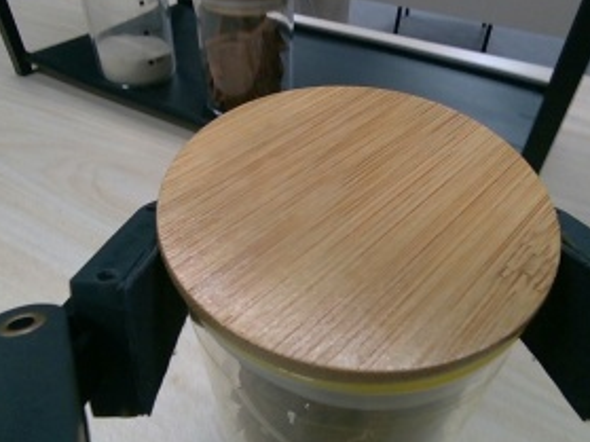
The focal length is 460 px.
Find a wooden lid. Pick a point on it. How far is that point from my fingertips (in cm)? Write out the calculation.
Where the fingertips would meet: at (338, 219), depth ≈ 11.2 cm
Wooden lid: at (360, 237), depth ≈ 6.2 cm
Forward = object depth - fingertip depth = 6.2 - 11.2 = -5.0 cm
Right of the fingertips ≈ -0.1 cm
Down from the fingertips ≈ 0.0 cm
Total distance = √(forward² + right² + down²) = √((-5.0)² + (-0.1)² + 0.0²) = 5.0 cm
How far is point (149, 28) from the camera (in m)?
0.325
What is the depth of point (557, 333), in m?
0.074
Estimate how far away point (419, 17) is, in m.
2.445
